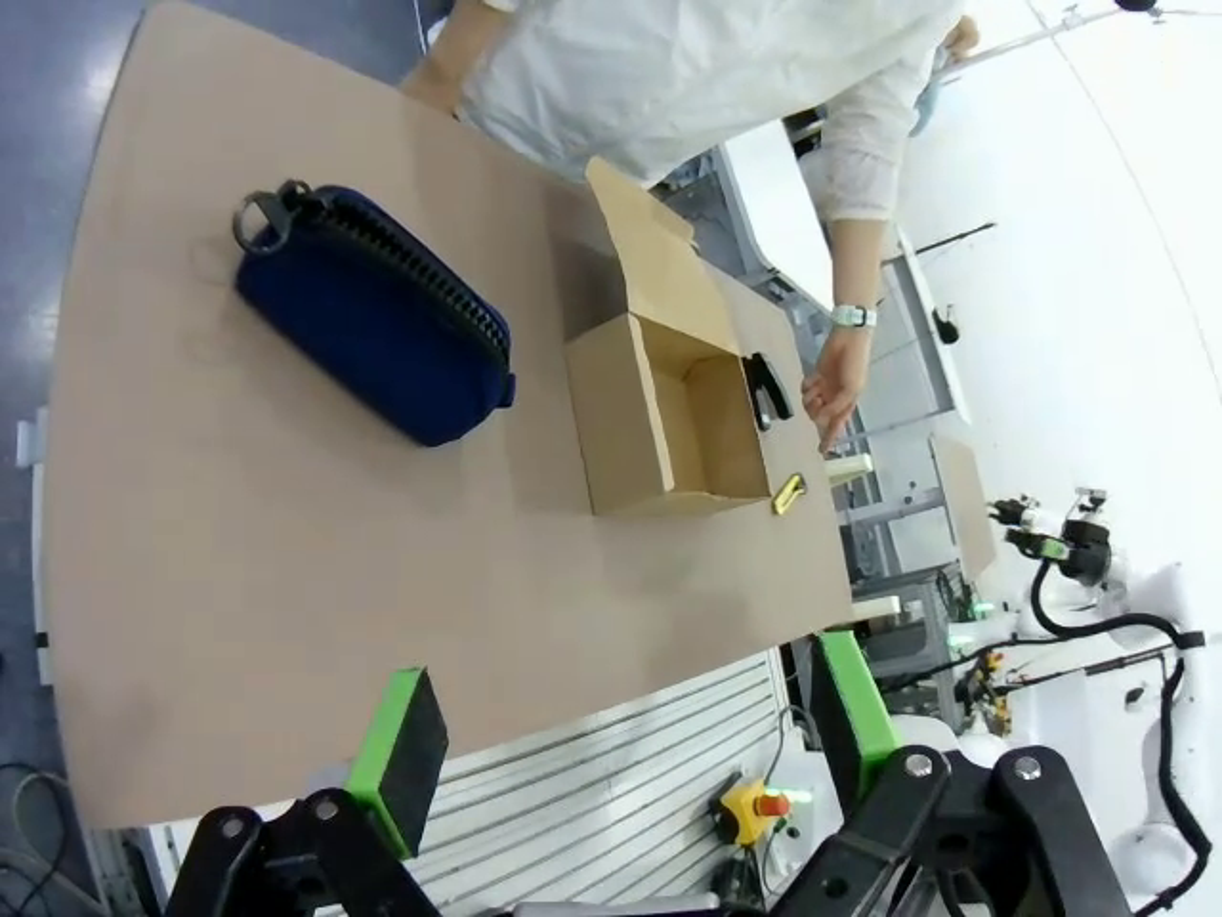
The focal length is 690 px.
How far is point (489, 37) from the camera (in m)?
0.67
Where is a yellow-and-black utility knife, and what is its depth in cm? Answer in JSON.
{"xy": [789, 495], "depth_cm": 107.0}
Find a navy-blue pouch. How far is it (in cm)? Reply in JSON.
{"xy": [373, 310], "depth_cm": 43.8}
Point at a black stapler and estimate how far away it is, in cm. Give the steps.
Position in the image: (768, 388)
Endpoints: (746, 357), (776, 421)
Size in pixels = sqrt((776 - 746)**2 + (421 - 357)**2) = 71 px
True size ~ 11.5 cm
Distance from the camera = focal length * true size / size in pixels = 690 * 11.5 / 71 = 111.8 cm
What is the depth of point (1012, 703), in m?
2.48
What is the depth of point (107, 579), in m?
0.31
